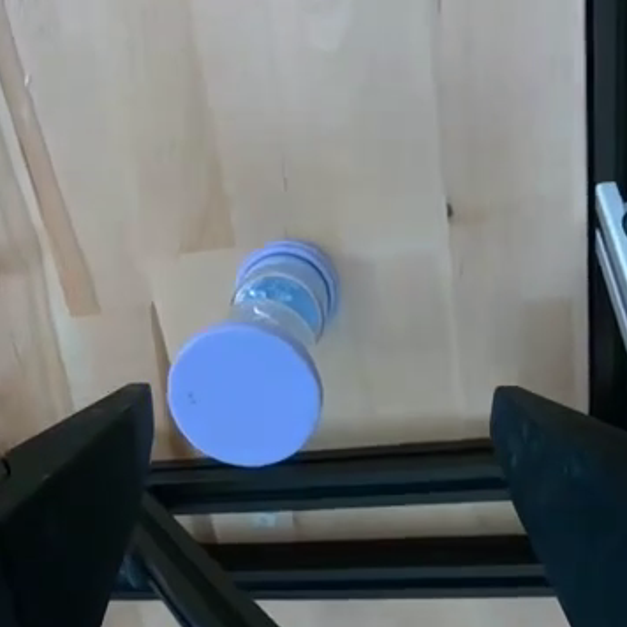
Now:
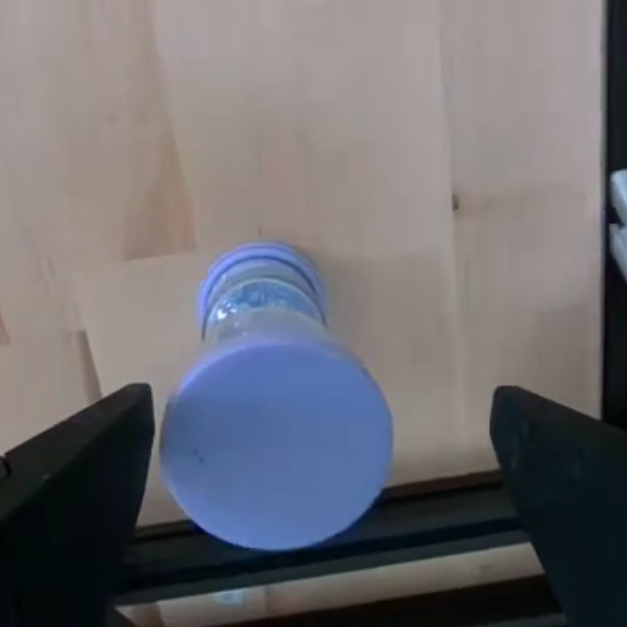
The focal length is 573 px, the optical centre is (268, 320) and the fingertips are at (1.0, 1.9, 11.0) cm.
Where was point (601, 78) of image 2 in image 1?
[583, 100]
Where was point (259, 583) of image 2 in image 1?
[285, 509]
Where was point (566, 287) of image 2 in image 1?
[554, 283]
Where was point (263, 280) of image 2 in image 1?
[278, 275]
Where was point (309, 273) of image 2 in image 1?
[322, 268]
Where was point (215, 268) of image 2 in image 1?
[248, 261]
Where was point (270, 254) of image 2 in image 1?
[290, 251]
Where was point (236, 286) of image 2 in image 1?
[258, 277]
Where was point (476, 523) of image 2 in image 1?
[470, 479]
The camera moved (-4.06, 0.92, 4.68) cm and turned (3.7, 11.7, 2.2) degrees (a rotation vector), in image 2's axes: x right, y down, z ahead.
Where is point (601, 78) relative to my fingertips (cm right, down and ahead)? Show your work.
In image 1: (583, 100)
Lens distortion: small
Without the rotation = (583, 100) rotated by (-3.7, -11.7, -2.2) degrees = (433, 149)
Disparity in x = 433 − 601 = -168 px
Pixels from centre = 433 − 268 = 165 px
Depth = (focal length × move right − pixels from centre × move ahead) / disparity = (573 × (-4.06) − 165 × 4.68) / (-168) = (-2326.38 − 772.2) / (-168) = -3098.58 / (-168) = 18.4 cm
Right of the camera ≈ 10.8 cm
Down from the camera ≈ -7.9 cm
Offset = (right, down, depth) − fingertips = (10.8, -7.9, 18.4) − (1.0, 1.9, 11.0) = (9.8, -9.8, 7.4) cm
Would the fingertips close on that exact spot? no
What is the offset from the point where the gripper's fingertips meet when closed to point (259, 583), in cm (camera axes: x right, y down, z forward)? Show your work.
In image 1: (285, 509)
Lens distortion: small
Without the rotation = (285, 509) rotated by (-3.7, -11.7, -2.2) degrees = (174, 556)
Disparity in x = 174 − 259 = -85 px
Pixels from centre = 174 − 268 = -94 px
Depth = (focal length × move right − pixels from centre × move ahead) / disparity = (573 × (-4.06) − (-94) × 4.68) / (-85) = (-2326.38 − (-439.92)) / (-85) = -1886.46 / (-85) = 22.2 cm
Right of the camera = (x − centre x) × depth / focal length = (259 − 268) × 22.2 / 573 = -0.3 cm
Down from the camera = (y − centre y) × depth / focal length = (583 − 320) × 22.2 / 573 = 10.2 cm
Offset = (right, down, depth) − fingertips = (-0.3, 10.2, 22.2) − (1.0, 1.9, 11.0) = (-1.3, 8.3, 11.2) cm
Would the fingertips close on that exact spot? no
